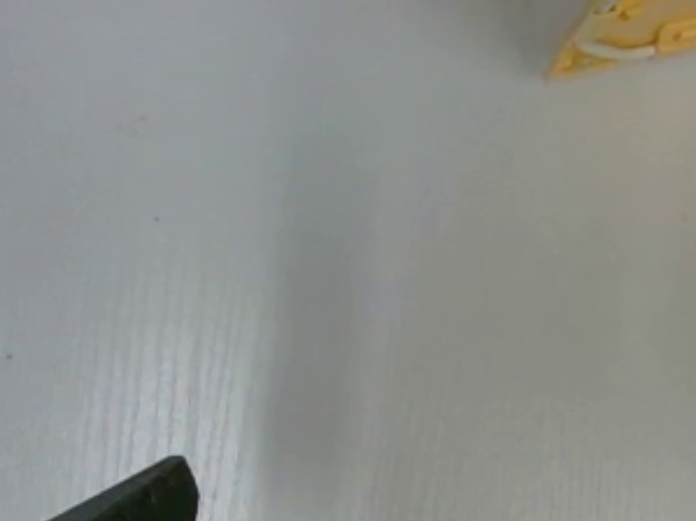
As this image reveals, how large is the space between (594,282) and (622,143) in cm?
5.0

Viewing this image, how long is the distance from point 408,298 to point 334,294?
0.080 feet

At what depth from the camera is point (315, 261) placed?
30.5cm

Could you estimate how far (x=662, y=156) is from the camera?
312mm

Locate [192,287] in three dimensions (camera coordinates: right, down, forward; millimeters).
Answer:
(-49, 9, 303)

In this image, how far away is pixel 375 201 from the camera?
30.8 centimetres

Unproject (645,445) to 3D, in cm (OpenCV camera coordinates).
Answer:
(10.2, 6.3, 29.9)

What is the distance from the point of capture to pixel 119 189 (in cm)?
30.6

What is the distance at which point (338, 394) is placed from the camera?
299 millimetres

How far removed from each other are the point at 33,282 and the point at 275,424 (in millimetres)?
88

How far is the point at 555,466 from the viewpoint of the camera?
298 mm

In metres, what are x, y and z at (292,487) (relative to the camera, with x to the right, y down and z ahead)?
(-0.018, 0.074, 0.295)

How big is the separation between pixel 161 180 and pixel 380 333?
0.086 meters

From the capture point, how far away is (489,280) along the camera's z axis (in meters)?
0.305

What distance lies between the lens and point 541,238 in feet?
1.009

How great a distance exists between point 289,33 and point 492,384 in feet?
0.439

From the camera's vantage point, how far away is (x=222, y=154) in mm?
309

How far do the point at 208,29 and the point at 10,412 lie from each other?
0.138 metres
